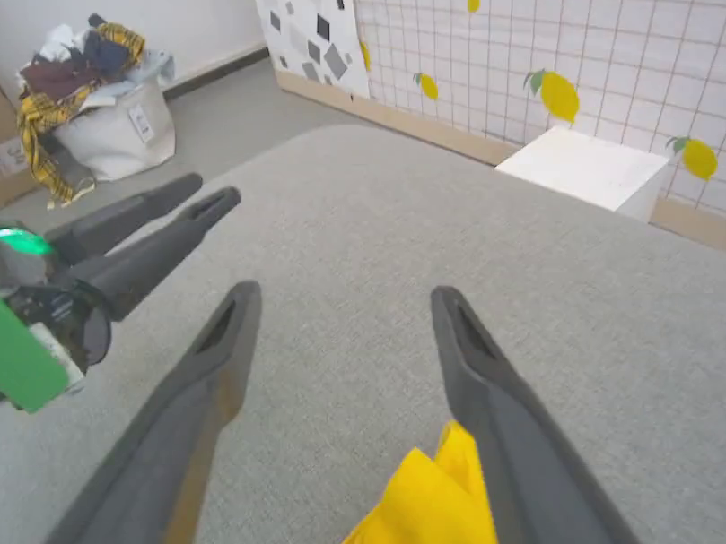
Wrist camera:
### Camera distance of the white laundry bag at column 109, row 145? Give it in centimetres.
141.7 centimeters

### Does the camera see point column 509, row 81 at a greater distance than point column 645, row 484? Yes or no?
yes

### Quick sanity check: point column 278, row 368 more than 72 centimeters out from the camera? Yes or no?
no

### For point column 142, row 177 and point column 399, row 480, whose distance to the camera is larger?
point column 142, row 177

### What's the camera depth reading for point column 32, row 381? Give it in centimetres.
16.2 centimeters

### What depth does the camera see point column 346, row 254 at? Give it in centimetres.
36.9 centimeters

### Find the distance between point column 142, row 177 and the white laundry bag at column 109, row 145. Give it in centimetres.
14.3 centimeters

